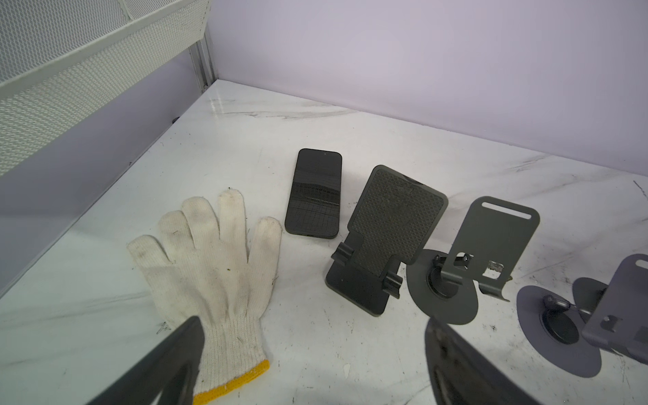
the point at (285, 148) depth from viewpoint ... 15.4 in.
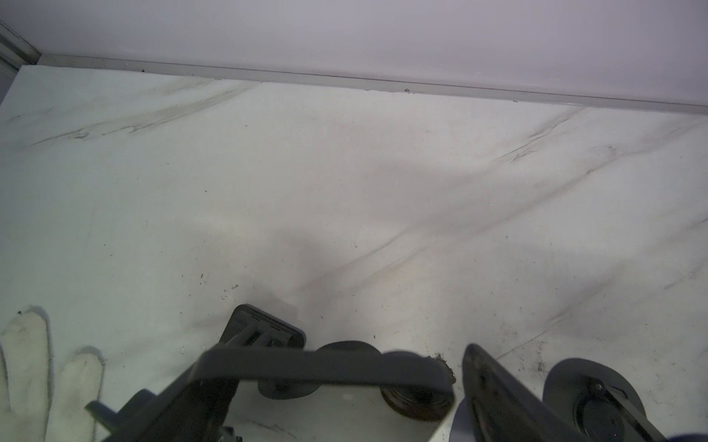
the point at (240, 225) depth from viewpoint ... 10.0 in.
